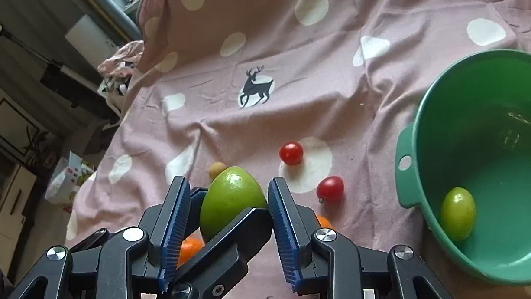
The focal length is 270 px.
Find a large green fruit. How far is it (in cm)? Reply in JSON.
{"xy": [231, 192], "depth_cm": 11.9}
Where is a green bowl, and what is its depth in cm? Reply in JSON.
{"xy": [409, 157], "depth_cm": 16.5}
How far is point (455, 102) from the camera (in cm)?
18.9
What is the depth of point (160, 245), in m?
0.074
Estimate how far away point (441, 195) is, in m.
0.183
